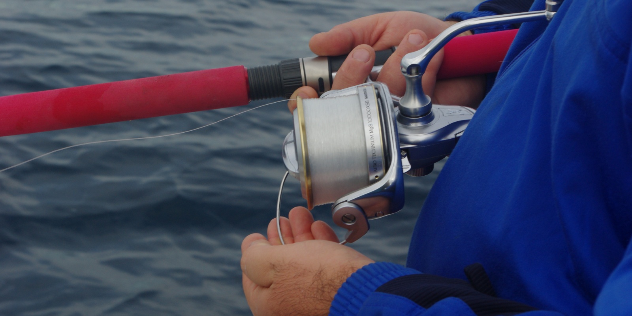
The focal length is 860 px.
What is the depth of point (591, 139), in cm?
41.4
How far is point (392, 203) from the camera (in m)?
0.522
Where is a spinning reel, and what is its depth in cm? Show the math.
Location: (377, 138)
Endpoints: (305, 198), (552, 1)
Size in the image = √((552 − 305)² + (198 − 1)²) = 316 px
Actual size ≈ 19.3 cm
Depth = focal length × actual size / size in the image = 860 × 19.3 / 316 = 52.5 cm
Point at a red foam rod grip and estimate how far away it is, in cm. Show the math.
Location: (475, 53)
Endpoints: (437, 74), (517, 31)
Size in the image = √((517 − 437)² + (74 − 31)²) = 91 px
Actual size ≈ 6.8 cm
Depth = focal length × actual size / size in the image = 860 × 6.8 / 91 = 64.3 cm
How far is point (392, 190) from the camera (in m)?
0.513
